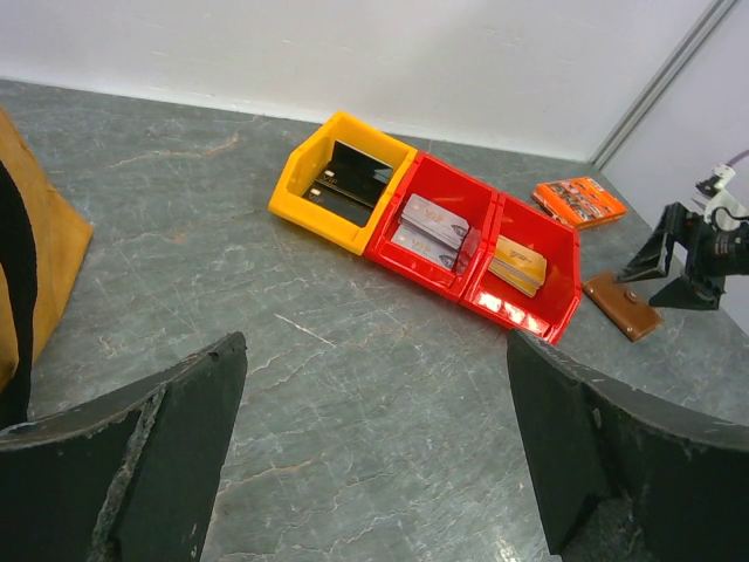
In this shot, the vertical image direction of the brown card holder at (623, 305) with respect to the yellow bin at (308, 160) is down.
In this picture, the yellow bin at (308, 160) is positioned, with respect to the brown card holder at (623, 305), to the left.
